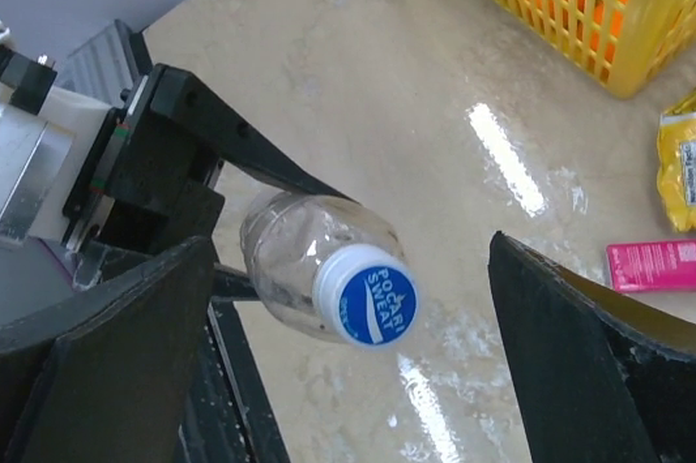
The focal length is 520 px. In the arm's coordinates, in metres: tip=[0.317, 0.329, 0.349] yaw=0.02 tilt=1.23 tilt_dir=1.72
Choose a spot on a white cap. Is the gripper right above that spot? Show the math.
White cap: at (362, 274)
Spot straight below the gripper: (486, 320)
Error right in the picture ≈ -0.001 m
Error up in the picture ≈ -0.007 m (as if seen from straight overhead; perspective puts the point's pixel above the landing spot)
Picture right, in the arm's axes = (cos(yaw), sin(yaw)) = (cos(0.02), sin(0.02)) = (1.000, 0.020)
Picture up, in the arm's axes = (-sin(yaw), cos(yaw)) = (-0.020, 1.000)
Move = error right · picture right + error up · picture up = -0.001 · (1.000, 0.020) + (-0.007) · (-0.020, 1.000) = (-0.001, -0.007) m
Goal = tip + move = (0.317, 0.329) + (-0.001, -0.007) = (0.316, 0.322) m
Length of the move = √((-0.001)² + (-0.007)²) = 0.007 m
Lined up (within 0.02 m)? 0.007 < 0.02, so yes
